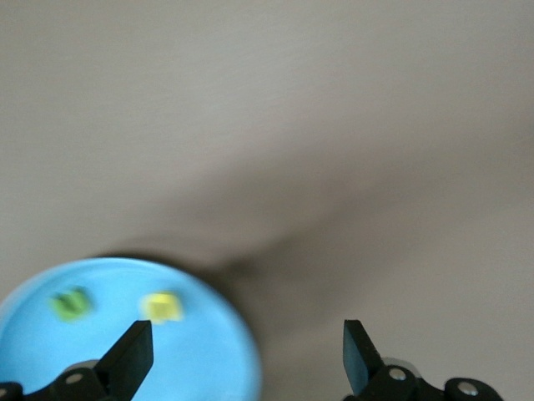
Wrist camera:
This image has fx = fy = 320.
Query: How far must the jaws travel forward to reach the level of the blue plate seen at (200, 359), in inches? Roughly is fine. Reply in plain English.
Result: For the fingertips to be even with the blue plate seen at (200, 359), the arm must advance 4 in.
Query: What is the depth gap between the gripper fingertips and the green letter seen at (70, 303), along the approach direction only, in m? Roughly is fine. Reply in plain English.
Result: Depth-wise, along the approach, the green letter seen at (70, 303) lies in front of the fingers by 0.08 m.
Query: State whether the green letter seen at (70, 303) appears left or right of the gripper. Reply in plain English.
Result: To center on the green letter seen at (70, 303), the arm must translate left.
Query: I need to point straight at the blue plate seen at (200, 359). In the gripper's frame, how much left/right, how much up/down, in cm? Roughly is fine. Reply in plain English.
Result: In gripper coordinates, pointing the fingers straight at the blue plate seen at (200, 359) calls for a shift of 5 cm left and 7 cm down.
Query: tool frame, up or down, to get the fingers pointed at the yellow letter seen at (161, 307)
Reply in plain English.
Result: In gripper coordinates, the vertical direction toward the yellow letter seen at (161, 307) is down.
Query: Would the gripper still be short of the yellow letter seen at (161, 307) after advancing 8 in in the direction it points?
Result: no
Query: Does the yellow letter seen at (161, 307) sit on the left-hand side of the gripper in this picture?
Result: yes
